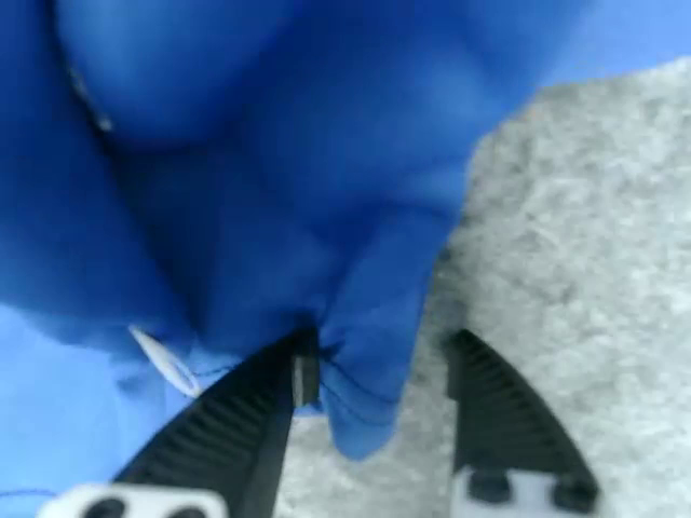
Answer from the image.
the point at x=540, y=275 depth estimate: 124 mm
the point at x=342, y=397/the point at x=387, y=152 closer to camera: The point at x=387, y=152
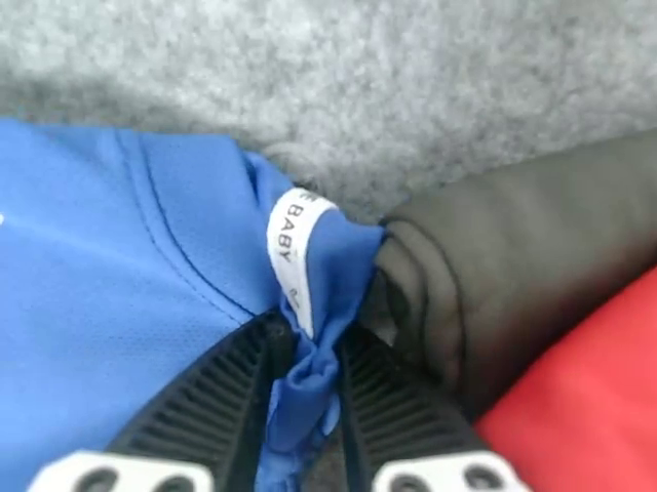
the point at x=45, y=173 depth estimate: 102 mm
